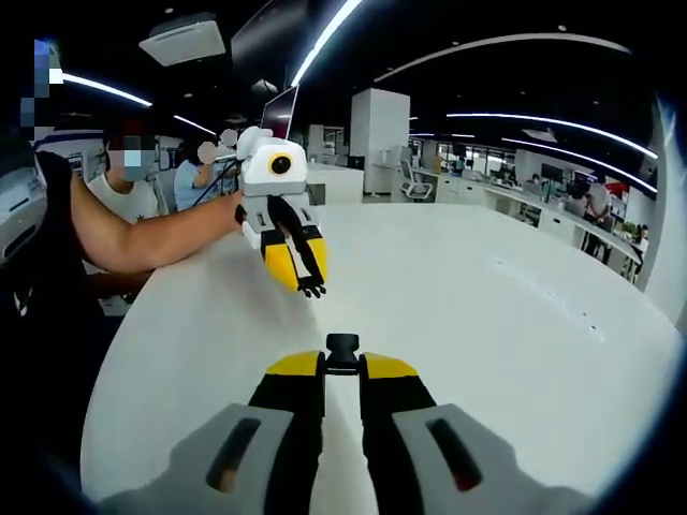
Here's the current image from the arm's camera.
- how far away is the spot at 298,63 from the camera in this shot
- 276.4 cm.
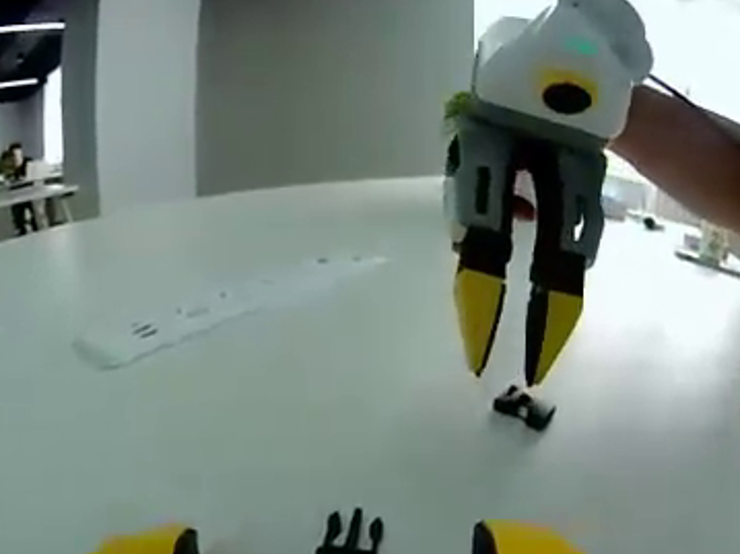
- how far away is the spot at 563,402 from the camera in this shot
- 21.2 cm.
